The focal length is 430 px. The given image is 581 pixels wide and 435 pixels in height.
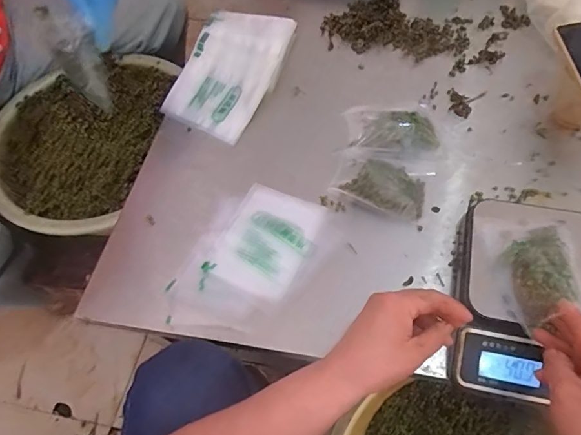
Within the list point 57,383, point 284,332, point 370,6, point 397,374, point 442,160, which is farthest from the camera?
point 57,383

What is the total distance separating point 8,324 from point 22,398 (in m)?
0.201

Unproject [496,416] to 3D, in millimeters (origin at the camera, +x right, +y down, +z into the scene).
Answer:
(294, 285, 593)

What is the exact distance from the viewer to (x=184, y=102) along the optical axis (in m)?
0.689

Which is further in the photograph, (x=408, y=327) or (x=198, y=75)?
(x=198, y=75)

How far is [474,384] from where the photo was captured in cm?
42.8

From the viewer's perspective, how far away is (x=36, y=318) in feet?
3.601

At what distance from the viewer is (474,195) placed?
0.557 meters

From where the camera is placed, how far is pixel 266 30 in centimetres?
70.5

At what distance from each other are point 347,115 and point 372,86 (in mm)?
103

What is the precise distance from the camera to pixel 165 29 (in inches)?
35.45

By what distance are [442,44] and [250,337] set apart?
0.549m

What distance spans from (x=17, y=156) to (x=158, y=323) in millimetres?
507

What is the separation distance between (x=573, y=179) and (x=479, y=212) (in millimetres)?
181

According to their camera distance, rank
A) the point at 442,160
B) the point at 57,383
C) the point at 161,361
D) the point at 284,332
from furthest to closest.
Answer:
the point at 57,383
the point at 442,160
the point at 284,332
the point at 161,361

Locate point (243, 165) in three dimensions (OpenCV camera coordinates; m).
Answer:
(-0.067, -0.075, 0.644)

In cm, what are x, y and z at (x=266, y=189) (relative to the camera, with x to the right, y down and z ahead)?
(-3.1, -3.8, 59.5)

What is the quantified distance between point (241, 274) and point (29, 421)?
0.757m

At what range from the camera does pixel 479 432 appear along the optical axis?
0.586 metres

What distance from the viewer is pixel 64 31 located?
0.601 metres

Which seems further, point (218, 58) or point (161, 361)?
point (218, 58)

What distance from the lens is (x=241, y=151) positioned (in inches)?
25.67

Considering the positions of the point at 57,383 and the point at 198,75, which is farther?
the point at 57,383
